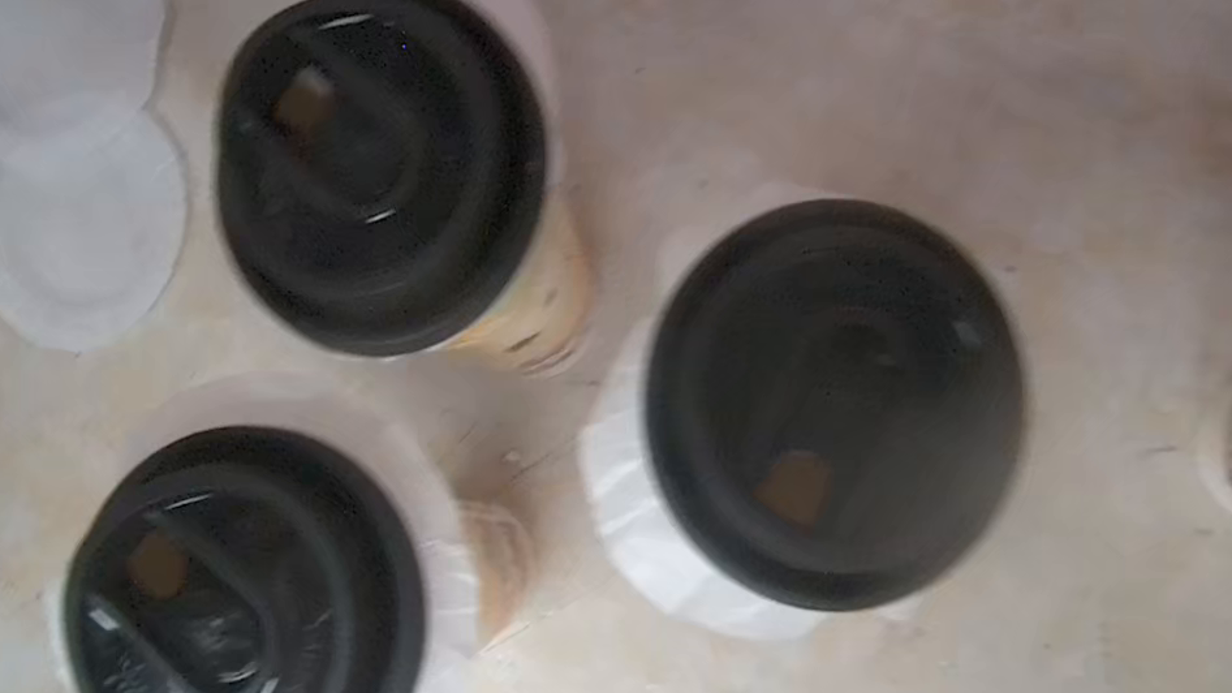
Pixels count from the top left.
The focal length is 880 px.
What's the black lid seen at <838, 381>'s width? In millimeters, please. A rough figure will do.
It's about 83 mm across.

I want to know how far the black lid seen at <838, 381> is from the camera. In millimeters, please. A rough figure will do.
It's 196 mm away.

